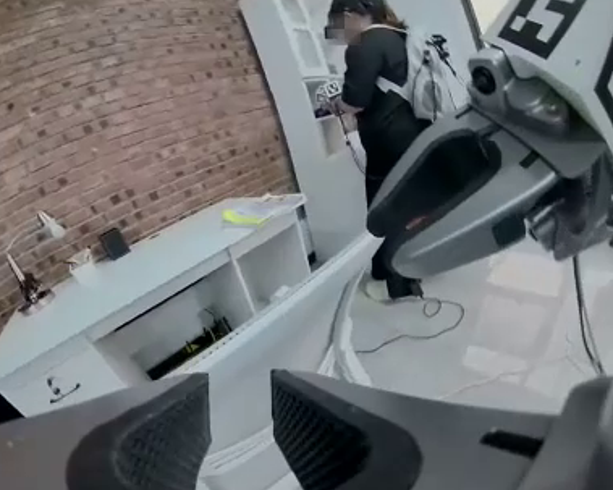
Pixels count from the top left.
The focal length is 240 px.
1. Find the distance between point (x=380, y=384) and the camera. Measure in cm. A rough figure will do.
Point (x=380, y=384) sits about 95 cm away.
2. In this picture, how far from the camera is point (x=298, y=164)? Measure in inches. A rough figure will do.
Maybe 62 in.
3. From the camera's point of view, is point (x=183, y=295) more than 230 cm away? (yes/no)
No.
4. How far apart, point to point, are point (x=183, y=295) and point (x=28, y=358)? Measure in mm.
About 739 mm, straight-line.
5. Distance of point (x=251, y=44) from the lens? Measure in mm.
Depth: 1283 mm.
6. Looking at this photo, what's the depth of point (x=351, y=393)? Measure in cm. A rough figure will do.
Somewhere near 9 cm.
